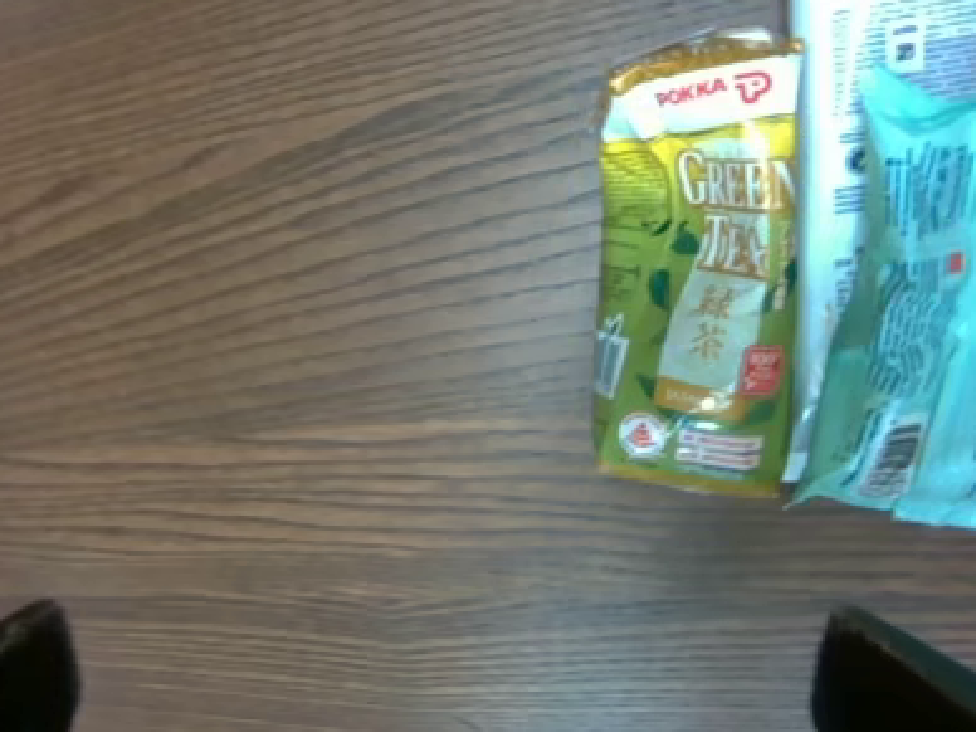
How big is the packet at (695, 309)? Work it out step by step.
Physical size ≈ 12.8 cm
Opposite edges: (690, 487), (703, 37)
Apparent size = √((703 − 690)² + (487 − 37)²) = 450 px
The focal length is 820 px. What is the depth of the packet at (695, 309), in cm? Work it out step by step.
Distance from the camera = focal length × physical size / apparent size = 820 × 12.8 / 450 = 23.3 cm
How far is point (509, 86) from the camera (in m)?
0.288
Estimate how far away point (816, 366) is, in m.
0.234
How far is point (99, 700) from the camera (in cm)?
39.4
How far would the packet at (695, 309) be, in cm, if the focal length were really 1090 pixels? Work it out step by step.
Distance from the camera = focal length × physical size / apparent size = 1090 × 12.8 / 450 = 31.0 cm
